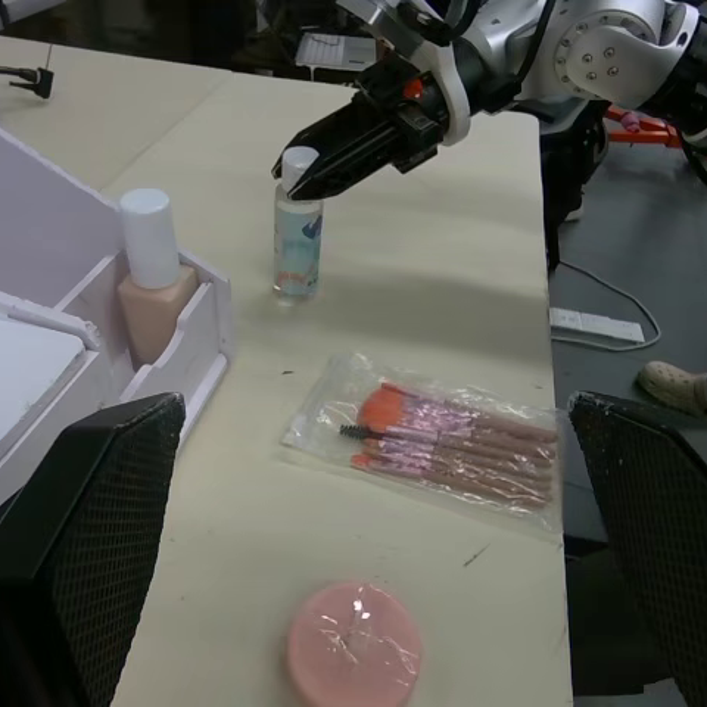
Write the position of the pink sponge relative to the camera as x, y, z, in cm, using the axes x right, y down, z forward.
(1.2, 12.2, 24.1)

